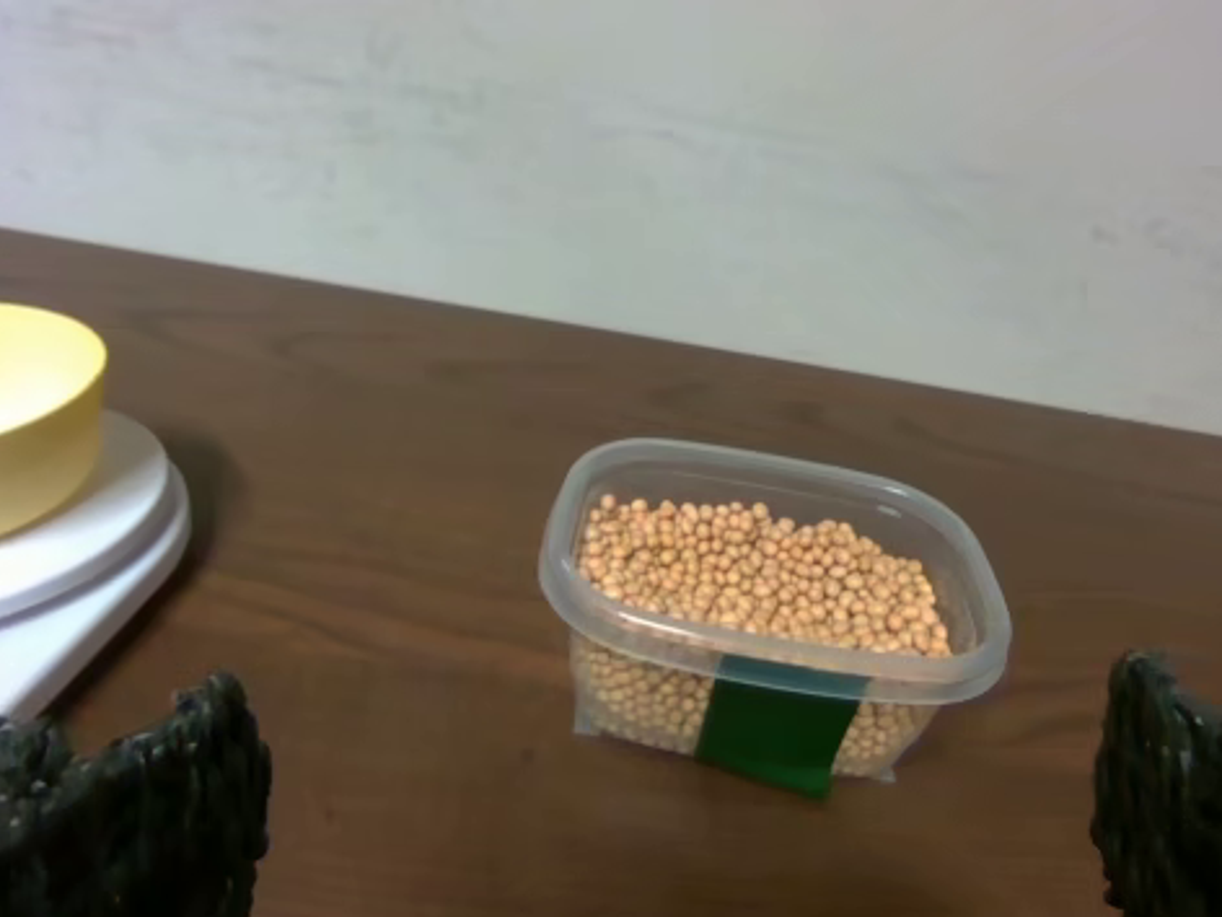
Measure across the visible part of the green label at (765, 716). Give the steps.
Real size: about 4.6 cm
Edge pixels: (711, 701), (840, 738)
Size in pixels = sqrt((840 - 711)^2 + (738 - 701)^2) = 134 px
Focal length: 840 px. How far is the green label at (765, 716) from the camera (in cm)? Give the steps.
Depth = focal length * real size / size in pixels = 840 * 4.6 / 134 = 28.8 cm
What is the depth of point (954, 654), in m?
0.28
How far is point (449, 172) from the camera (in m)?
0.56
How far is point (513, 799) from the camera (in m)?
0.28
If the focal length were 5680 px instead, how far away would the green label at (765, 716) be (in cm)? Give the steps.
Depth = focal length * real size / size in pixels = 5680 * 4.6 / 134 = 195.0 cm
